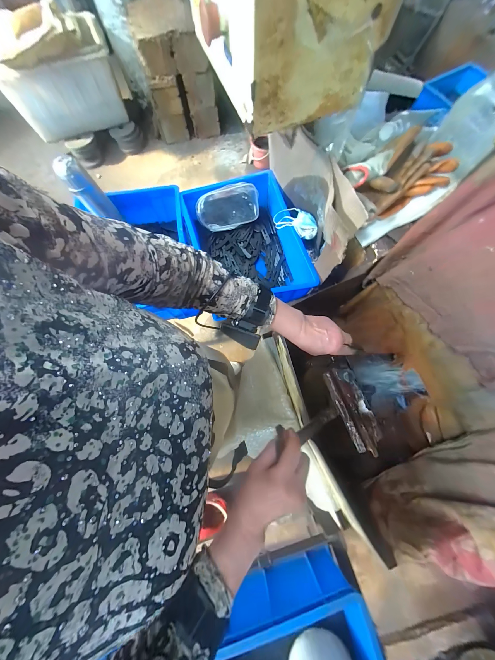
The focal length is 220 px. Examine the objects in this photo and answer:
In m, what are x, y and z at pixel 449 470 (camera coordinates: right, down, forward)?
(0.363, 0.253, 0.390)

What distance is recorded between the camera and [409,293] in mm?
384

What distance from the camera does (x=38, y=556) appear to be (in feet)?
0.383

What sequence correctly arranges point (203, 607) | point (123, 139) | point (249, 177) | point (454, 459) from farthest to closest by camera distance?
point (123, 139) > point (249, 177) > point (454, 459) > point (203, 607)

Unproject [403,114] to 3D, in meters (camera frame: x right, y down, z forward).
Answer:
(0.345, -0.479, 0.481)

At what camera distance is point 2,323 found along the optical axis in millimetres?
121

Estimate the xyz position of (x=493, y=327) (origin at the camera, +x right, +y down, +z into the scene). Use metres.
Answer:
(0.341, -0.004, 0.300)

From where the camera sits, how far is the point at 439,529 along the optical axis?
361 millimetres

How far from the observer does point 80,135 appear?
4.950 feet

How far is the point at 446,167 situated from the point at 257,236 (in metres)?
0.485

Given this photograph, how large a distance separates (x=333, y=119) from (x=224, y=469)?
1379 mm

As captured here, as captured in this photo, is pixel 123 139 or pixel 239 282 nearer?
pixel 239 282

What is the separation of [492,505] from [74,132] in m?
2.561

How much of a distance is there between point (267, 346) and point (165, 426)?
0.402 meters

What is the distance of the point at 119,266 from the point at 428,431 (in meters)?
0.602

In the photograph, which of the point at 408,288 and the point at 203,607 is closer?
the point at 203,607

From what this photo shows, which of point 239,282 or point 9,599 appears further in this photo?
point 239,282

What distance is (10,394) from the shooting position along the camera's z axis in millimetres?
118

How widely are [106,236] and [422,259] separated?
0.451 metres

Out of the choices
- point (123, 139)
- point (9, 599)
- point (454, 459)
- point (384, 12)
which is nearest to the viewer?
point (9, 599)

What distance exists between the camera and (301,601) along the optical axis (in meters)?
0.414

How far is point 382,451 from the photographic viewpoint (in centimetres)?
54.4

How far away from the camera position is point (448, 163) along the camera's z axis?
423mm
